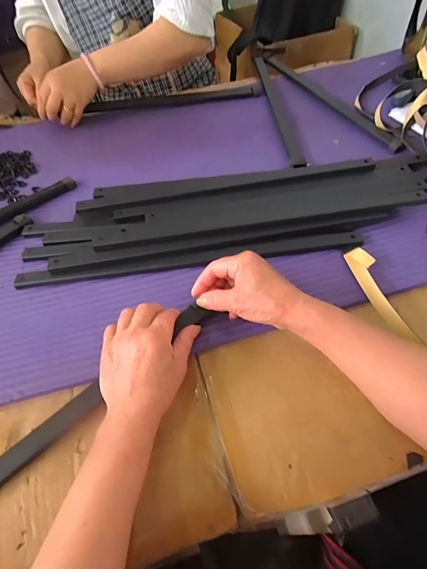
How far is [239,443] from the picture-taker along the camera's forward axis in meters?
0.293

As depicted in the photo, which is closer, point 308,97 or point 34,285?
point 34,285

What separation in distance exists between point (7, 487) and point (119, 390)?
0.124 m

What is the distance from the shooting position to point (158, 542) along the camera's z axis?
0.906 feet

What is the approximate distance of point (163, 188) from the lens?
494mm

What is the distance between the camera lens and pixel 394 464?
290 mm

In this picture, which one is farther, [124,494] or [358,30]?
[358,30]

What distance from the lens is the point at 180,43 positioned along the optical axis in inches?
25.66

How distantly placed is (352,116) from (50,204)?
1.877 feet

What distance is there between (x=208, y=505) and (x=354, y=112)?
0.691m

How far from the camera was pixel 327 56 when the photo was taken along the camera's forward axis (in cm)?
103.5

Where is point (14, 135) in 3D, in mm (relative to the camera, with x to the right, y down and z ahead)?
(-395, -295, 641)

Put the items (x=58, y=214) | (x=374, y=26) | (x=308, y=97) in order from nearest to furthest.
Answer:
(x=58, y=214) < (x=308, y=97) < (x=374, y=26)

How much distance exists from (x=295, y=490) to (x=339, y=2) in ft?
4.566

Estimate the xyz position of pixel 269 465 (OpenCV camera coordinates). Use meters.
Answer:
(0.050, 0.161, 0.288)

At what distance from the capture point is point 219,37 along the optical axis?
1324mm

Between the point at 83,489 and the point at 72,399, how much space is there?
0.106m

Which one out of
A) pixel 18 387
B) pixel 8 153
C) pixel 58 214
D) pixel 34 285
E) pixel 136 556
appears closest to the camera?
pixel 136 556

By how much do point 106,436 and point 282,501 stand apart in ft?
0.535

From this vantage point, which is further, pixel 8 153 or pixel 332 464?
pixel 8 153

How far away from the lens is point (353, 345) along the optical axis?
0.920 ft

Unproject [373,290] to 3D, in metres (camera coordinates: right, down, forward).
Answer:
(0.177, 0.006, 0.358)

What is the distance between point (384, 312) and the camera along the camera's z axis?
1.119 feet
